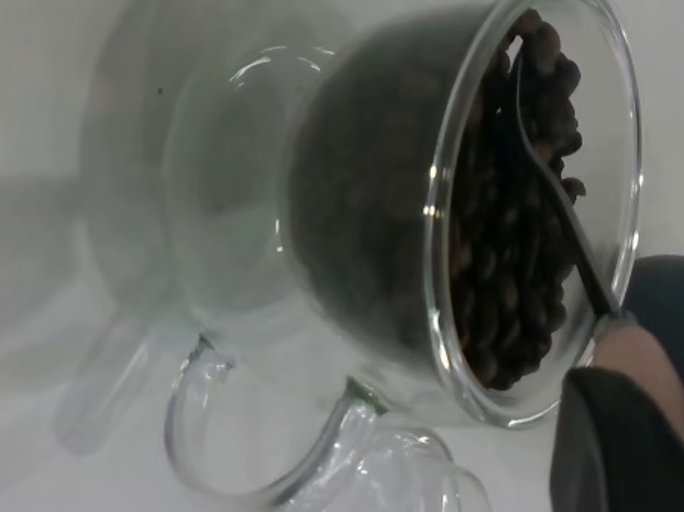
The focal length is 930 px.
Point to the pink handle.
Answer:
[643,376]

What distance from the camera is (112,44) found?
0.631 ft

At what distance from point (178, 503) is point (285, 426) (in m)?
0.04

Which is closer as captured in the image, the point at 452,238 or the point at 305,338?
the point at 452,238

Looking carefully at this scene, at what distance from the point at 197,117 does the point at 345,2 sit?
6.3cm

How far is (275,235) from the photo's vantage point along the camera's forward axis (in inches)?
9.23

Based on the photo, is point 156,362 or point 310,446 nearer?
point 156,362

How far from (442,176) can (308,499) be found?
5.49 inches

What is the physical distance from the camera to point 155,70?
0.20 metres

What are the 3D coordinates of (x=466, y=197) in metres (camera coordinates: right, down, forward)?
(0.022, -0.011, 0.168)

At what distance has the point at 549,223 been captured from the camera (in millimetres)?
179

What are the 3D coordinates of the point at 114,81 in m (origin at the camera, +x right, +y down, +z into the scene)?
(-0.048, -0.037, 0.194)

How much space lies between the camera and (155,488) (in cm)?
22.0

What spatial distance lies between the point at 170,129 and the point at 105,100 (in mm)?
19

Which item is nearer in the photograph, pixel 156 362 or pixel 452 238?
pixel 452 238

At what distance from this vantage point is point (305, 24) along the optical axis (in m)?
0.24

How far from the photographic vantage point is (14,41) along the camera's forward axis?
174 mm

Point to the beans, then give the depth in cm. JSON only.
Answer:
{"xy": [513, 246], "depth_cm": 17.5}

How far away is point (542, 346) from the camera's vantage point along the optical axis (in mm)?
184
